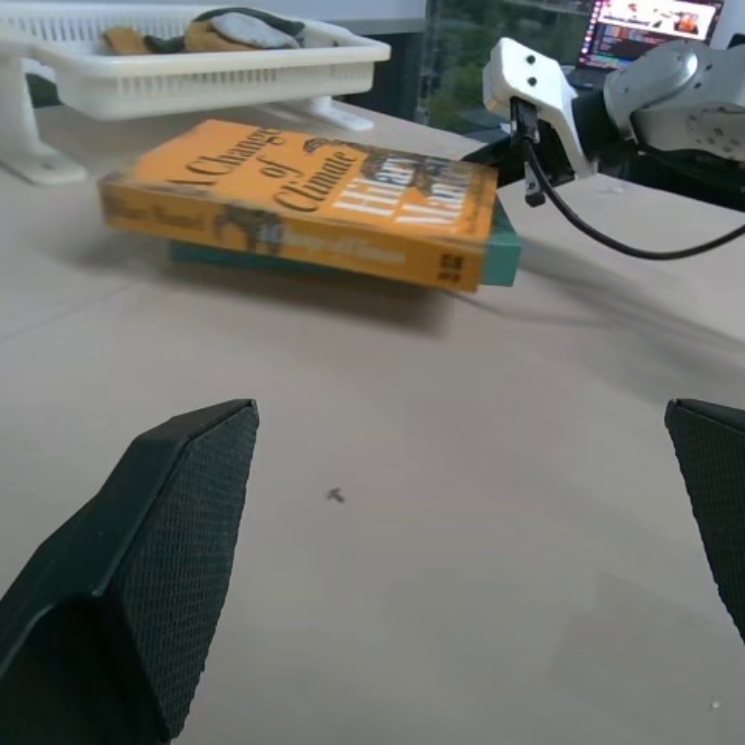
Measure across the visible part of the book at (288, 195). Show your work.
Real size: about 22.6 cm
Edges: (129, 167), (490, 232)
Apparent size = sqrt((490 - 129)^2 + (232 - 167)^2) = 367 px
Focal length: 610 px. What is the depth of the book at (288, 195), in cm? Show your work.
Depth = focal length * real size / apparent size = 610 * 22.6 / 367 = 37.6 cm
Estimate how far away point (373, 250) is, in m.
0.36
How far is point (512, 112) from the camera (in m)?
0.40
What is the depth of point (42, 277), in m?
0.37
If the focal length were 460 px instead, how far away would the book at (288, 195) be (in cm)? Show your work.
Depth = focal length * real size / apparent size = 460 * 22.6 / 367 = 28.3 cm
